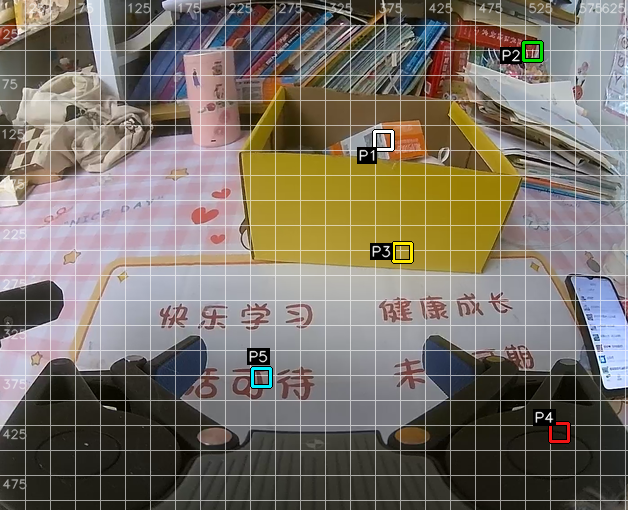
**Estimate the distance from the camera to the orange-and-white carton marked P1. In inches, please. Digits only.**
12.5

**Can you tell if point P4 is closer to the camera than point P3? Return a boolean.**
true

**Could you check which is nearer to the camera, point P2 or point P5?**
point P5

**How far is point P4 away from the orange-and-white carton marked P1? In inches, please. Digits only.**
12.2

